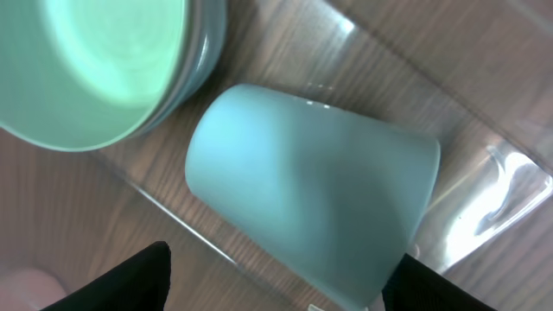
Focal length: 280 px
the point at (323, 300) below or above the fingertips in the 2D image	below
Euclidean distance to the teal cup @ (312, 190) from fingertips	2.6 centimetres
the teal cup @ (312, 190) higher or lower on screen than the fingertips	higher
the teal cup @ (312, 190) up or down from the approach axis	up
